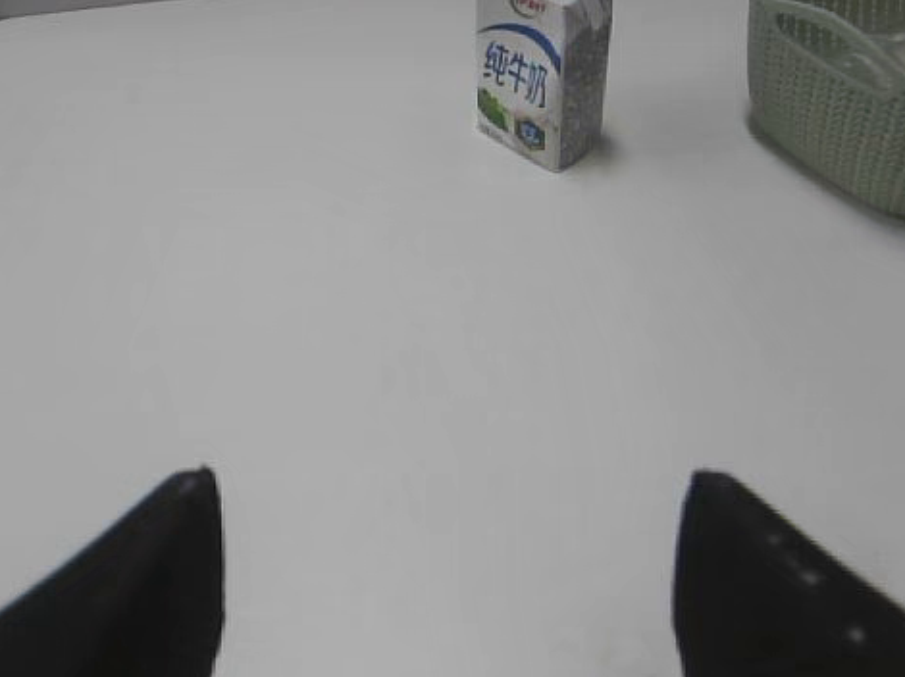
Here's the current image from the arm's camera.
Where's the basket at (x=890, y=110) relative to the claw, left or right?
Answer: Right.
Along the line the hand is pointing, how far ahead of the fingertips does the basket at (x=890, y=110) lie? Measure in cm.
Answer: About 32.0 centimetres along the axis.
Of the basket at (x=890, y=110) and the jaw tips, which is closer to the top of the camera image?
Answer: The basket at (x=890, y=110) is closer to the top edge than the jaw tips.
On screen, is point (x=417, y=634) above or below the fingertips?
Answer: In the photo, point (x=417, y=634) is below the fingertips.
